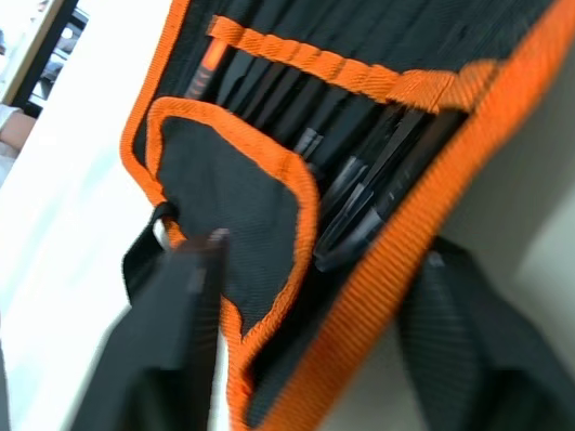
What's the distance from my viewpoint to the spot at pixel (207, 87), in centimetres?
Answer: 18.7 centimetres from the camera.
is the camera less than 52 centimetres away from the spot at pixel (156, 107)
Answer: yes
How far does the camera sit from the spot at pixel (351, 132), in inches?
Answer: Around 4.6 inches.
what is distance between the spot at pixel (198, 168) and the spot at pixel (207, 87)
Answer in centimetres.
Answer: Around 3.8 centimetres, point to point.
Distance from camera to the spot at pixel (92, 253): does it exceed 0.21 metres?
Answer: yes
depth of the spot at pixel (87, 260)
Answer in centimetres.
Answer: Roughly 27.7 centimetres from the viewpoint.
